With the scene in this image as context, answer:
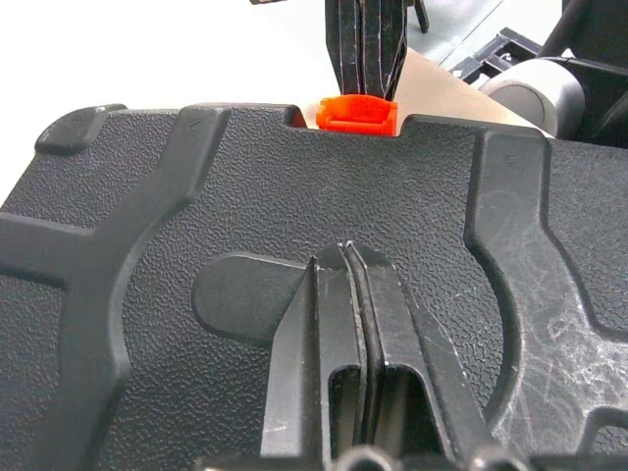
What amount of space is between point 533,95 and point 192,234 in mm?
294

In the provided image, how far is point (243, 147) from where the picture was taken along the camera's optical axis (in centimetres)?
13.8

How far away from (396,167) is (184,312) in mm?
81

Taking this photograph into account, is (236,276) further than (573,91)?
No

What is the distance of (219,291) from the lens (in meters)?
0.119

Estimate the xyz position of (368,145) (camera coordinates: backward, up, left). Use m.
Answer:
(-0.129, 0.031, -0.018)

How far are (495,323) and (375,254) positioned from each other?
1.60 inches

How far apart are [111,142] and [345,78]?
9.2cm

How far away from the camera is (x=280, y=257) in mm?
121

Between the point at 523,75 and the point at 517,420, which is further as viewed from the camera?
the point at 523,75

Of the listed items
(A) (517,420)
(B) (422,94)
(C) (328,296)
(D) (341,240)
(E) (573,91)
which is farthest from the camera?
(E) (573,91)

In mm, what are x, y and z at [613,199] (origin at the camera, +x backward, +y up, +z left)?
(-112, 12, -87)

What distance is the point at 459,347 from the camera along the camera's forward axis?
103 mm

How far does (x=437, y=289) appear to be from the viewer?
0.360 feet

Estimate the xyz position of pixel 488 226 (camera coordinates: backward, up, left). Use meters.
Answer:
(-0.113, 0.004, -0.051)

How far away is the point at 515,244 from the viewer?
0.360 feet

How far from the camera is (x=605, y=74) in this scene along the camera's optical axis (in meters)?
0.275

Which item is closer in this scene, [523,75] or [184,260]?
[184,260]

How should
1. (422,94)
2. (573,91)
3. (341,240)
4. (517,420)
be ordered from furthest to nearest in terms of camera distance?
1. (573,91)
2. (422,94)
3. (341,240)
4. (517,420)

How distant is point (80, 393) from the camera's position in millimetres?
115

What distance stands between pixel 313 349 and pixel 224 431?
0.188ft

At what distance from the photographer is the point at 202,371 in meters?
0.110

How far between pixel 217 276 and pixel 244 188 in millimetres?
31
